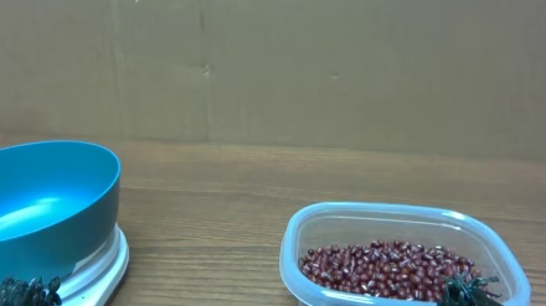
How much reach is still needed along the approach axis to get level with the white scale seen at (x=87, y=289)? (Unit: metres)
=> 0.175
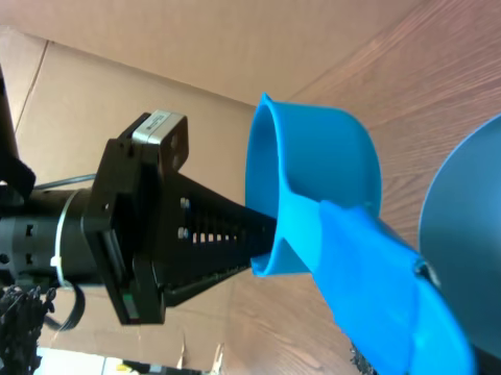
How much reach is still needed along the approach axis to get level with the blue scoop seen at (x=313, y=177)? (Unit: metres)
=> 0.046
